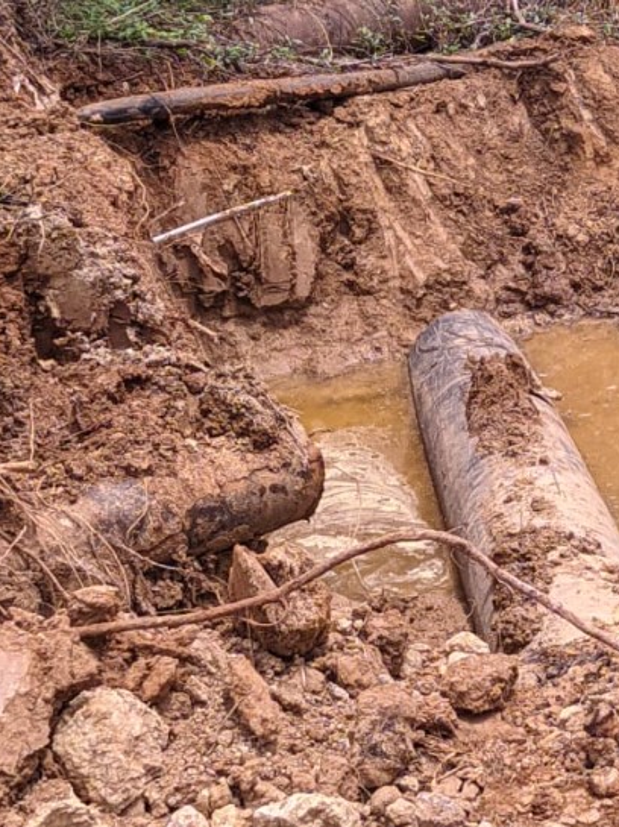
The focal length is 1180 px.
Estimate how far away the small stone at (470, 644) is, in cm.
446.1
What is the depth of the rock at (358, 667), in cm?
379.1
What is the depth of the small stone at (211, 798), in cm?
300.4
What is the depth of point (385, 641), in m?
4.172
